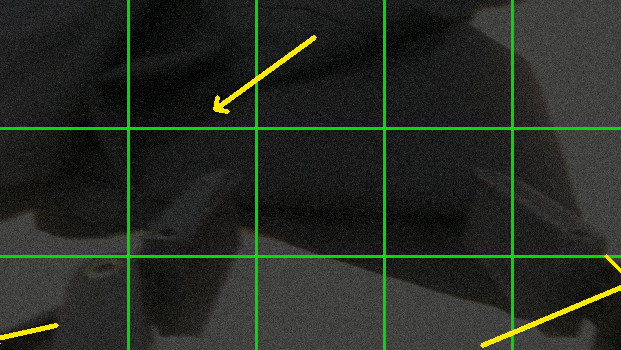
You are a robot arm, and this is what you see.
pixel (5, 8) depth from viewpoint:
24.8 cm
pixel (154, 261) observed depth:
6.8 cm
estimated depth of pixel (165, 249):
6.7 cm
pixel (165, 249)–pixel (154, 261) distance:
0.4 cm
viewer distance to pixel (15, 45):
21.5 cm
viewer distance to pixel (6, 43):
21.6 cm
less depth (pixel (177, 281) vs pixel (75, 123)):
pixel (177, 281)
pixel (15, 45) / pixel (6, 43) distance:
0.6 cm
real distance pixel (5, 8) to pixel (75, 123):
14.1 cm
